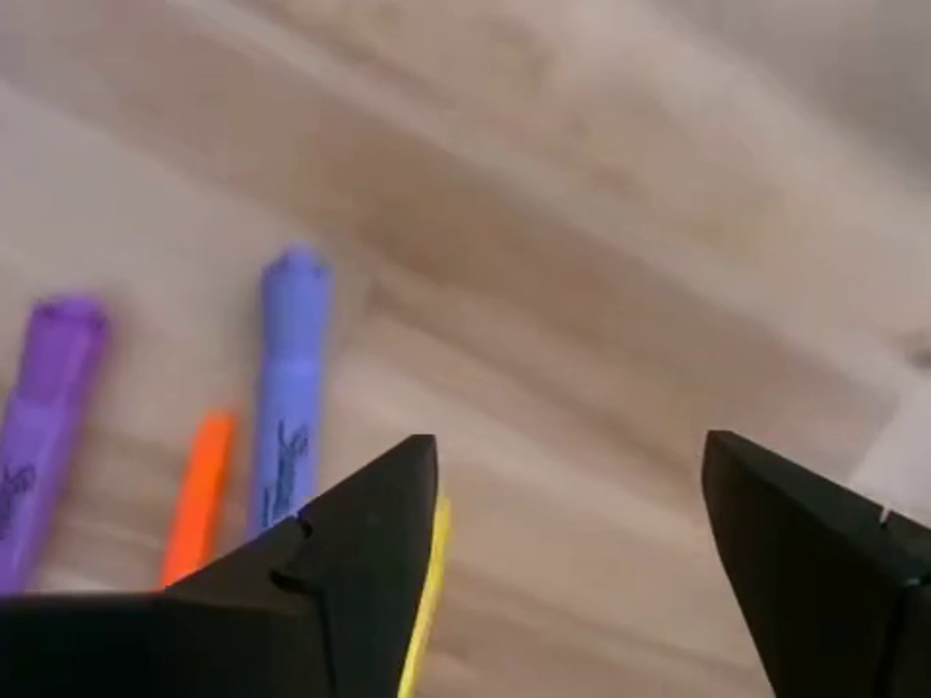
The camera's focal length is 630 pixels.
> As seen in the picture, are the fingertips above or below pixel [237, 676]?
above
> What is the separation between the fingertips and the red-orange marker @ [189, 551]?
about 148 mm
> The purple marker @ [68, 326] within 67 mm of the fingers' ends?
nope
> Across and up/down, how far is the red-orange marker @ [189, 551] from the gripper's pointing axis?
left by 113 mm, then down by 72 mm
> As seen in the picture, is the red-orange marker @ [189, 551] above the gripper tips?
nope
